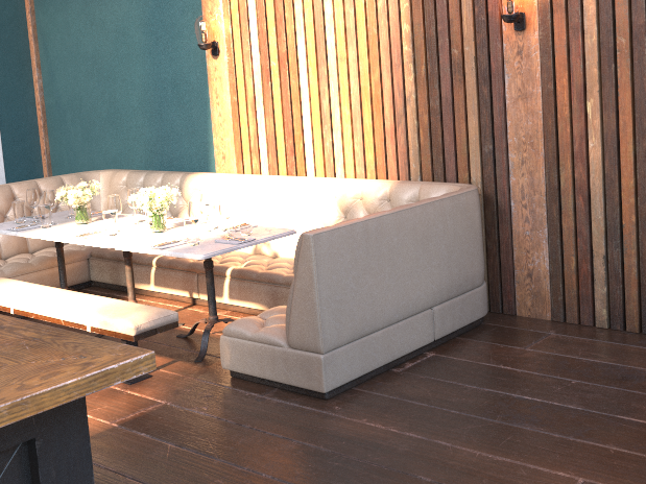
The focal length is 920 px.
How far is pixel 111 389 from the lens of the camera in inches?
202

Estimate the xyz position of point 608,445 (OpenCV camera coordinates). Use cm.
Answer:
(120, 86, 393)

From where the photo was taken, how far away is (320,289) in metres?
4.59

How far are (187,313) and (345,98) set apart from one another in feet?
6.16

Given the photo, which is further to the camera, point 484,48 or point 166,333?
point 166,333

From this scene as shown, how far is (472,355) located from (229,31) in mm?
3360

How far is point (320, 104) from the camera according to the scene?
6.66 meters

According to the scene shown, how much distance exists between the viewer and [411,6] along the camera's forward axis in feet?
19.6

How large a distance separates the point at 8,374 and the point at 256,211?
184 inches

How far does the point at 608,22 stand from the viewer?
5070mm

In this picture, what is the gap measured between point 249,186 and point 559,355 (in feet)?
9.32

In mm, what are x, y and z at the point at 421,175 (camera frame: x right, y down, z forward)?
(660, -446, 6179)

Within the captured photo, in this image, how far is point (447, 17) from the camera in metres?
5.78

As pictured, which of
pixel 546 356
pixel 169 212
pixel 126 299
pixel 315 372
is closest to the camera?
pixel 315 372

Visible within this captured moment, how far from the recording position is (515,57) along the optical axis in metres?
5.53

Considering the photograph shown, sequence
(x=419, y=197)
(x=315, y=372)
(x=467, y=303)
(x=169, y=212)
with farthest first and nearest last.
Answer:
1. (x=169, y=212)
2. (x=419, y=197)
3. (x=467, y=303)
4. (x=315, y=372)

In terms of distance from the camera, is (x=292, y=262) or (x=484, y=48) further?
(x=292, y=262)

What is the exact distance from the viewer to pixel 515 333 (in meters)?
5.54

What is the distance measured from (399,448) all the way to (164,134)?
4631mm

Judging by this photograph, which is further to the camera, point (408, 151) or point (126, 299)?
point (126, 299)

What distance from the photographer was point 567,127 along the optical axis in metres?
5.37

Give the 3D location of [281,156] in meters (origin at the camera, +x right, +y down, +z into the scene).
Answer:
(-0.32, -0.65, 7.01)

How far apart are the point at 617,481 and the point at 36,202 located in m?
4.62
